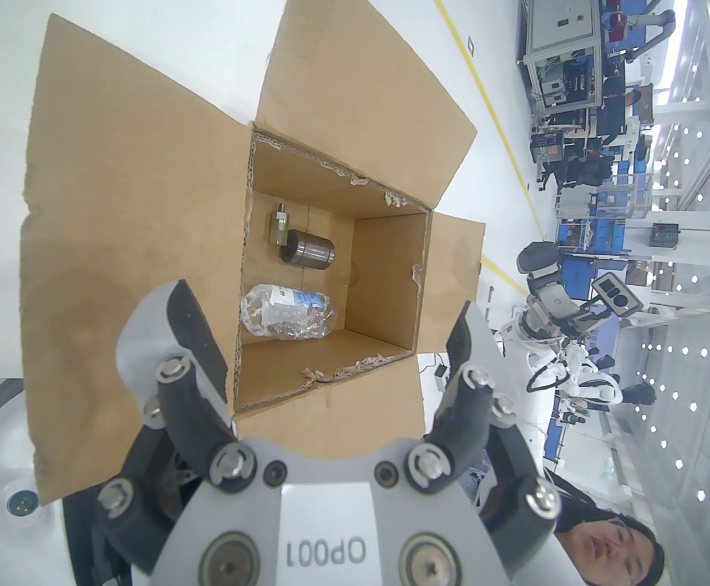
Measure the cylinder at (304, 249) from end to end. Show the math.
Actual size ≈ 7.7 cm
Edge pixels: (285, 244), (333, 258)
Apparent size = √((333 − 285)² + (258 − 244)²) = 50 px
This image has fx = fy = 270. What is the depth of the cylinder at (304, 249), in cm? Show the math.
Depth = focal length × actual size ÷ apparent size = 270 × 7.7 ÷ 50 = 41.6 cm
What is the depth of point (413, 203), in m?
0.381
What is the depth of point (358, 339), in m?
0.463
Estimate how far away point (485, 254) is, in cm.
307.2
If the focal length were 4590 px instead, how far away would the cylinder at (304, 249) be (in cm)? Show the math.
Depth = focal length × actual size ÷ apparent size = 4590 × 7.7 ÷ 50 = 706.9 cm
